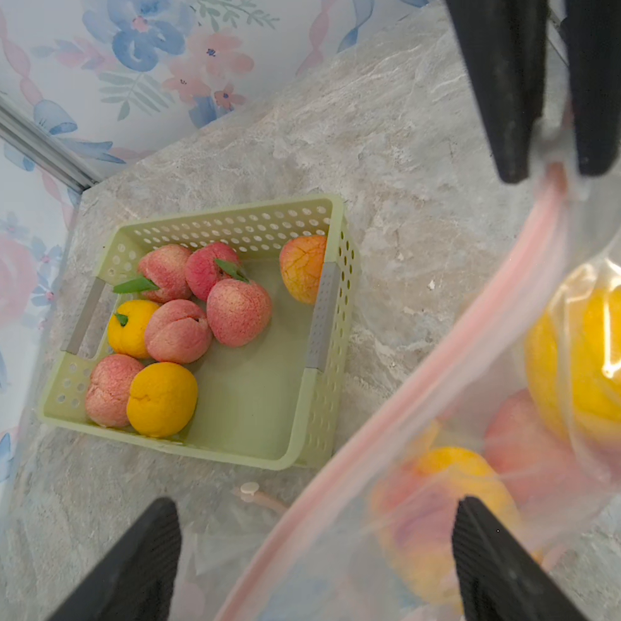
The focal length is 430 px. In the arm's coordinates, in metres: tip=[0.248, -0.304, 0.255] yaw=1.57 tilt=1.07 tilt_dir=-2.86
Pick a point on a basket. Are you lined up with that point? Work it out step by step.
Basket: pixel (261, 422)
Going straight down, the gripper lands at: (322, 512)
Gap right in the image ≈ -0.176 m
Gap up in the image ≈ 0.079 m
Image right, in the arm's axes = (cos(yaw), sin(yaw)) = (cos(1.57), sin(1.57)) = (0.001, 1.000)
Image up, in the arm's axes = (-sin(yaw), cos(yaw)) = (-1.000, 0.001)
Move = gap right · image right + gap up · image up = -0.176 · (0.001, 1.000) + 0.079 · (-1.000, 0.001) = (-0.079, -0.176) m
Target = tip + move = (0.248, -0.304) + (-0.079, -0.176) = (0.169, -0.480) m
Length of the move = √((-0.079)² + (-0.176)²) = 0.193 m
Lined up (within 0.02 m)? 0.193 ≥ 0.02, so no
